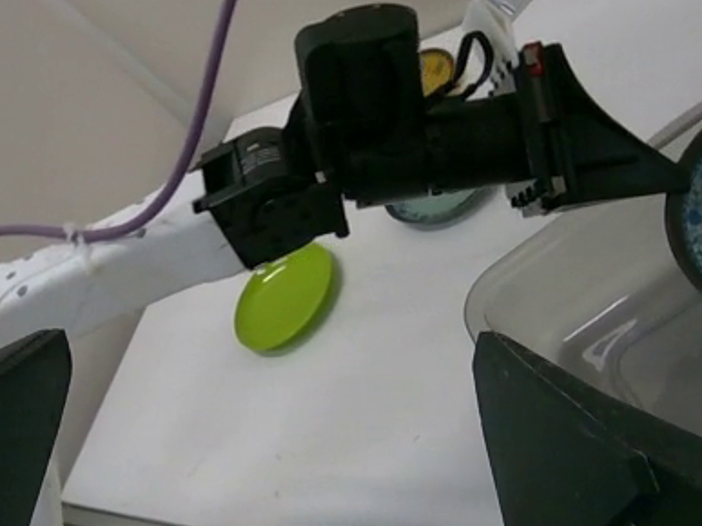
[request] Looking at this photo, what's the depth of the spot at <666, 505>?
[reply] Somewhere near 7.6 cm.
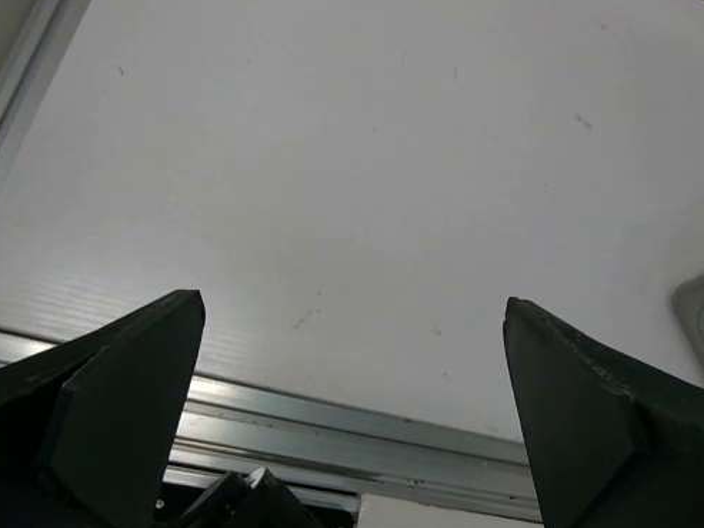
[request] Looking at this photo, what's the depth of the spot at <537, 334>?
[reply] Somewhere near 11.7 cm.
